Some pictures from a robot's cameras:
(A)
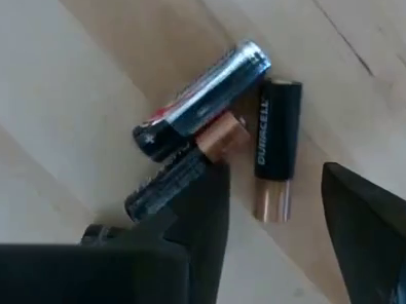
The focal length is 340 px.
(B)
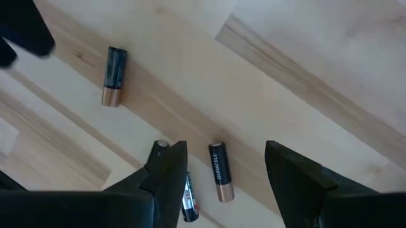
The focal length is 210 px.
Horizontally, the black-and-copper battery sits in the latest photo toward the left.
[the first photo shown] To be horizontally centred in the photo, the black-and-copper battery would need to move left.
